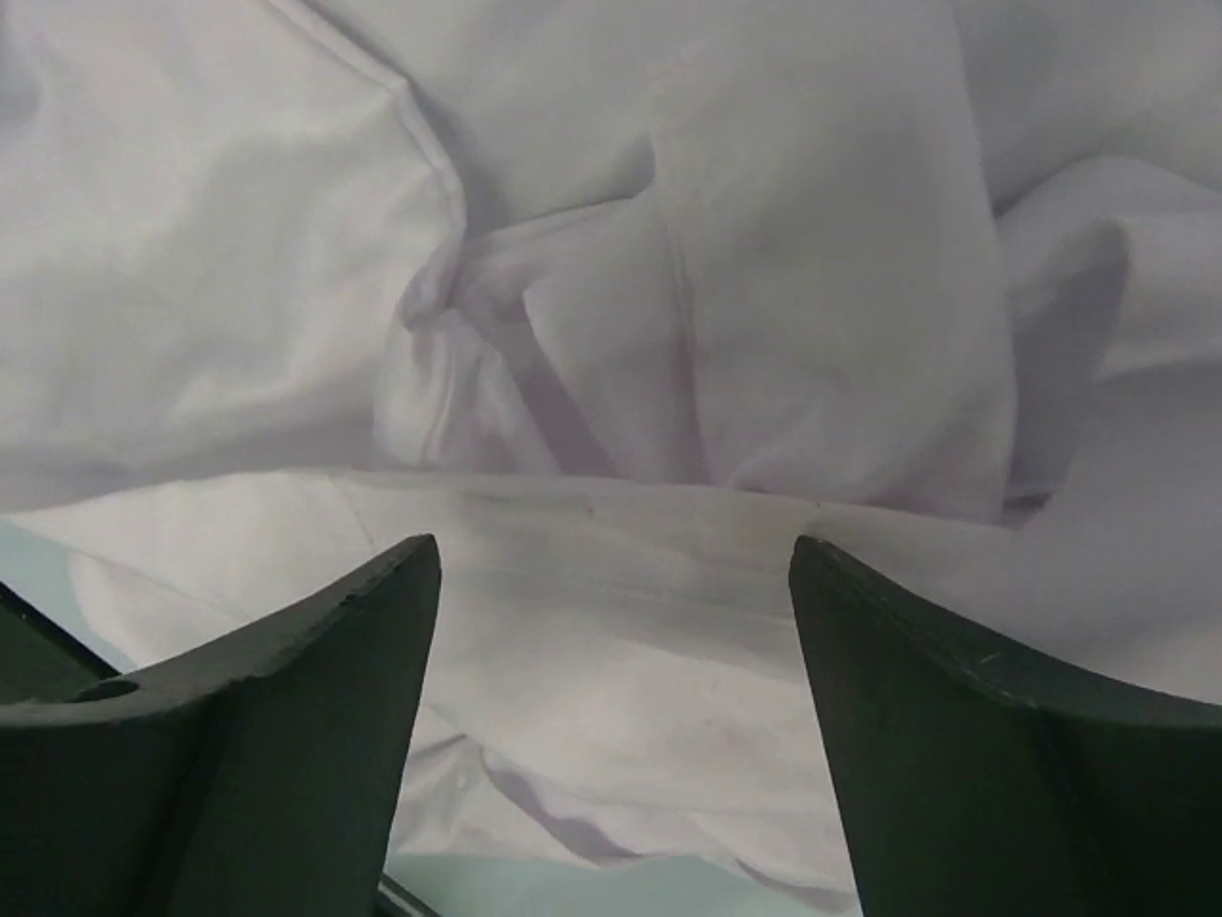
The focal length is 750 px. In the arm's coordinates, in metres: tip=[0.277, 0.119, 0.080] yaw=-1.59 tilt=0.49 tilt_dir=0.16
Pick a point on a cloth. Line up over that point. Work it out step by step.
Cloth: at (354, 373)
Spot straight below the gripper: (616, 535)
Error right in the image ≈ -0.080 m
Error up in the image ≈ 0.014 m
Image right, in the arm's axes = (cos(yaw), sin(yaw)) = (cos(-1.59), sin(-1.59)) = (-0.019, -1.000)
Image up, in the arm's axes = (-sin(yaw), cos(yaw)) = (1.000, -0.019)
Move = error right × image right + error up × image up = -0.080 × (-0.019, -1.000) + 0.014 × (1.000, -0.019) = (0.016, 0.080) m
Target = tip + move = (0.277, 0.119) + (0.016, 0.080) = (0.293, 0.199) m
Length of the move = √(0.016² + 0.080²) = 0.082 m
Lined up to begin with (within 0.02 m)? 0.082 ≥ 0.02, so no
